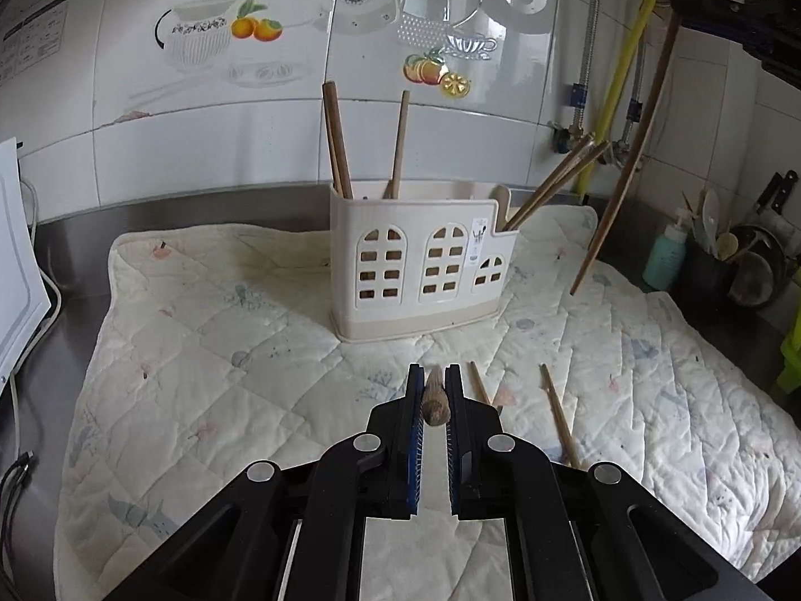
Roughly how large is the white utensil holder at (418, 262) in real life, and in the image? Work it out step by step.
True span: about 15.6 cm
Edges: (423, 181), (425, 332)
Apparent span = sqrt((425 - 423)^2 + (332 - 181)^2) = 151 px
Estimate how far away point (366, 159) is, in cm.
42.8
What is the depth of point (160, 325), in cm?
28.7
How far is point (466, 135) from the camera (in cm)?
46.2
